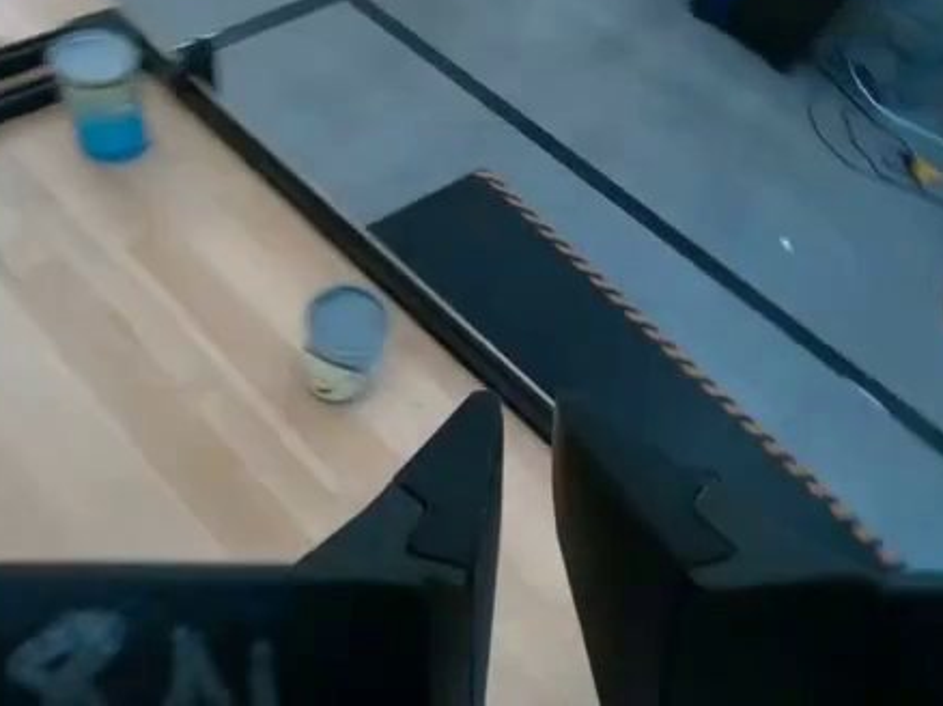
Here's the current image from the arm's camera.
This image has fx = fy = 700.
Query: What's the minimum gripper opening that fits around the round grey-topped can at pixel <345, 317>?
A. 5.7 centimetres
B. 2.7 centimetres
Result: A
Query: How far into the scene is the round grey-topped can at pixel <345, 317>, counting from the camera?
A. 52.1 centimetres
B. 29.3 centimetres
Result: A
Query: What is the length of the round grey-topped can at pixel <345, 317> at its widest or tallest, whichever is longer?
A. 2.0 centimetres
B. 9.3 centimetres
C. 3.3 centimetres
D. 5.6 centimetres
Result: B
